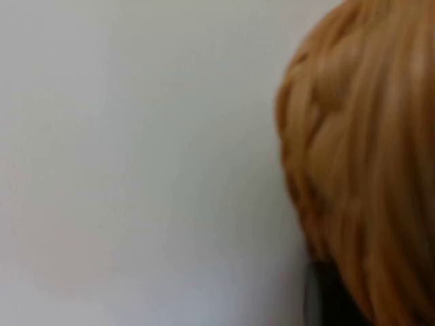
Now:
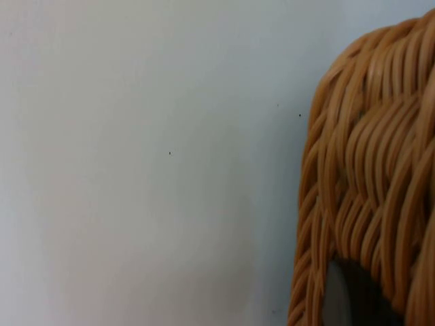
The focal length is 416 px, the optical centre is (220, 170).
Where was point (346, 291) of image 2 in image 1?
on the gripper
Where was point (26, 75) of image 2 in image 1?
out of view
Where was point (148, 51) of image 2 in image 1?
out of view
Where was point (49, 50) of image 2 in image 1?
out of view
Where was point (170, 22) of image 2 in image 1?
out of view
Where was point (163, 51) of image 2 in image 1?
out of view
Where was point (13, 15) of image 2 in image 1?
out of view
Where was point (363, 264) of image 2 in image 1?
on the gripper
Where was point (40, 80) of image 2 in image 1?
out of view
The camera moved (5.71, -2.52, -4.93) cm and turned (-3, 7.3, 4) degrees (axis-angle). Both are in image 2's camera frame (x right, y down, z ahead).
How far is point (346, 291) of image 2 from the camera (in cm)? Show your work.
In image 1: it moves with the camera, so can't triangulate
Depth ≈ 10.0 cm
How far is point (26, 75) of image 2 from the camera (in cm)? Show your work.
In image 1: out of view, so can't triangulate
Depth ≈ 16.2 cm
